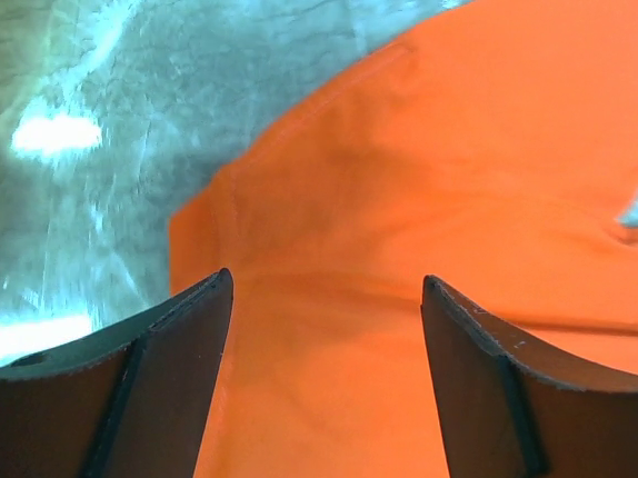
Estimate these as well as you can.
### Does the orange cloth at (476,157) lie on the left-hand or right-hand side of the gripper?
right

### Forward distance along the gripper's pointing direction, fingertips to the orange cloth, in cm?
10.4 centimeters

